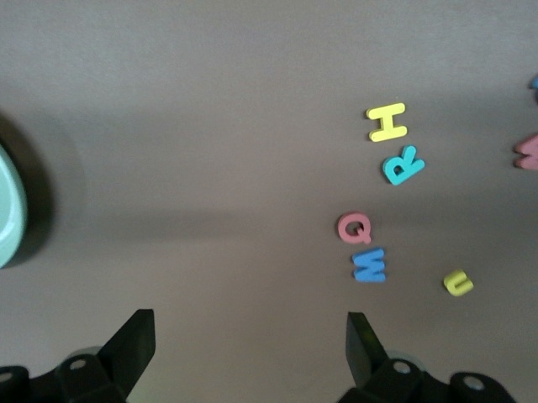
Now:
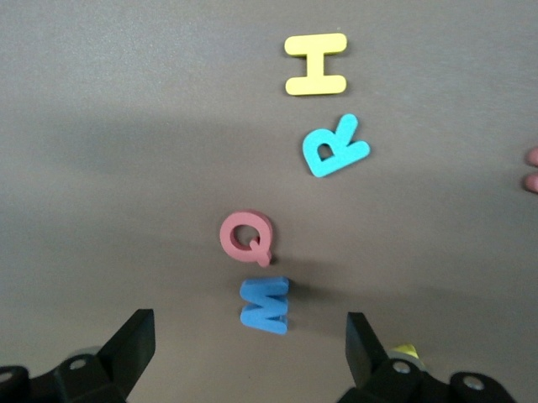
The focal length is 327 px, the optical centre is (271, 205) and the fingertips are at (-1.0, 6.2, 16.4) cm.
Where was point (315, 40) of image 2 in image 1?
[386, 109]
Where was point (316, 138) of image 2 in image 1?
[392, 163]
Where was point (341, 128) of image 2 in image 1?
[407, 154]
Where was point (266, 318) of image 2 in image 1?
[372, 273]
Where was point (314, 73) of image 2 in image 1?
[388, 127]
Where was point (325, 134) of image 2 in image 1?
[397, 160]
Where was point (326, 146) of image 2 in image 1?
[399, 166]
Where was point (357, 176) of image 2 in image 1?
[419, 181]
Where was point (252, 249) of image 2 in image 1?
[360, 235]
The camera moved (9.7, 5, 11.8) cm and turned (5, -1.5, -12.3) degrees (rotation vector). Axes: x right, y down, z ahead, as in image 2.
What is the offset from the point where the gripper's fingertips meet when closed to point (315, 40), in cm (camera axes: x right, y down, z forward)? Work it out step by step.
In image 1: (386, 109)
Lens distortion: small
Corrected for the turn = (386, 109) rotated by (-5, 1.5, 12.3) degrees = (408, 165)
Shift in y = 165 − 40 = 125 px
Pixels from centre = 165 − 205 = -40 px
Depth = (focal length × move down − pixels from centre × move ahead) / shift = (327 × 5 − (-40) × 11.8) / 125 = (1635 − (-472)) / 125 = 2107 / 125 = 16.9 cm
Right of the camera = (x − centre x) × depth / focal length = (315 − 271) × 16.9 / 327 = 2.3 cm
Down from the camera = (y − centre y) × depth / focal length = (40 − 205) × 16.9 / 327 = -8.5 cm
Offset = (right, down, depth) − fingertips = (2.3, -8.5, 16.9) − (-1.0, 6.2, 16.4) = (3.3, -14.7, 0.5) cm
Is that point where the fingertips would close? no
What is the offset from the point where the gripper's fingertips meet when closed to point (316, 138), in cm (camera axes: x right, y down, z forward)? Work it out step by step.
In image 1: (392, 163)
Lens distortion: small
Corrected for the turn = (392, 163) rotated by (-5, 1.5, 12.3) degrees = (404, 219)
Shift in x = 404 − 316 = 88 px
Pixels from centre = 404 − 271 = 133 px
Depth = (focal length × move right − pixels from centre × move ahead) / shift = (327 × 9.7 − 133 × 11.8) / 88 = (3171.9 − 1569.4) / 88 = 1602.5 / 88 = 18.2 cm
Right of the camera = (x − centre x) × depth / focal length = (316 − 271) × 18.2 / 327 = 2.5 cm
Down from the camera = (y − centre y) × depth / focal length = (138 − 205) × 18.2 / 327 = -3.7 cm
Offset = (right, down, depth) − fingertips = (2.5, -3.7, 18.2) − (-1.0, 6.2, 16.4) = (3.5, -9.9, 1.8) cm
Is that point where the fingertips would close? no
